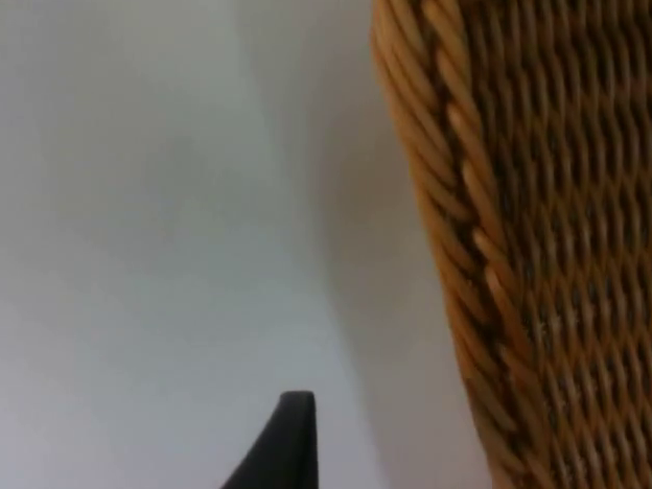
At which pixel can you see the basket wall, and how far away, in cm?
(534,256), 19 centimetres
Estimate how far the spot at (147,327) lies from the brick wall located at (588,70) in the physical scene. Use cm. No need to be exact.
Can't see any brick wall
